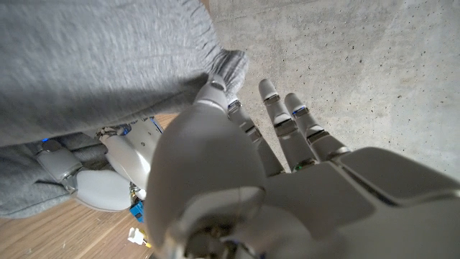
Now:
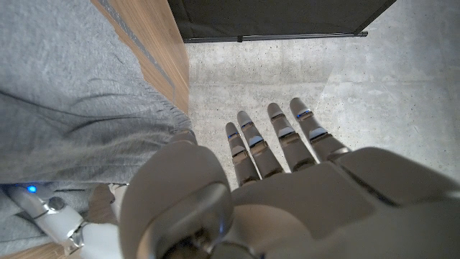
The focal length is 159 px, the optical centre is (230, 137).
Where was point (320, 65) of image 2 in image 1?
out of view
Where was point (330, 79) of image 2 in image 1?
out of view
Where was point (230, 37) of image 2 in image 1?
out of view
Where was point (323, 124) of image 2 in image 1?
[397, 51]
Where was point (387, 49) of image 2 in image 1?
out of view
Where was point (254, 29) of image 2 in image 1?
out of view
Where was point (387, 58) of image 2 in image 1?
out of view
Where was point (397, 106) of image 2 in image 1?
out of view
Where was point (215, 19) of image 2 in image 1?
out of view
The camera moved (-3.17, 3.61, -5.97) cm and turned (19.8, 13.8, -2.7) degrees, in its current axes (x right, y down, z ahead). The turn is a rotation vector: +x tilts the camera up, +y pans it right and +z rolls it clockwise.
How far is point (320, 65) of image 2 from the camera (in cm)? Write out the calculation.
Match in image 1: out of view, so can't triangulate
Estimated depth ≈ 86.8 cm
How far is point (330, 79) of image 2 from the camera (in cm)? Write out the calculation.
Match in image 1: out of view, so can't triangulate
Estimated depth ≈ 86.4 cm
